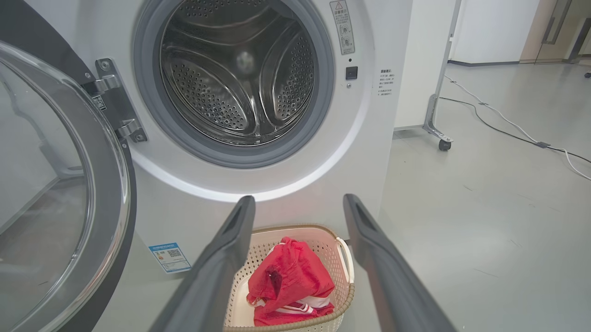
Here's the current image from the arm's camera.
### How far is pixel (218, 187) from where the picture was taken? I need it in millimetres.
About 492 millimetres.

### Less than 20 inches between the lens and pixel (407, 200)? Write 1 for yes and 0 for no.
0

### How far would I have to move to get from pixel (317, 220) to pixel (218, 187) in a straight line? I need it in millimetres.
About 255 millimetres.

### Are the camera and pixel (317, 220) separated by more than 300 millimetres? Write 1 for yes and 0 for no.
1

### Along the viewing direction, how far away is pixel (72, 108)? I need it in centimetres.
About 25.2 centimetres.

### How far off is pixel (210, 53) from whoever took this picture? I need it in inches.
About 15.9 inches.

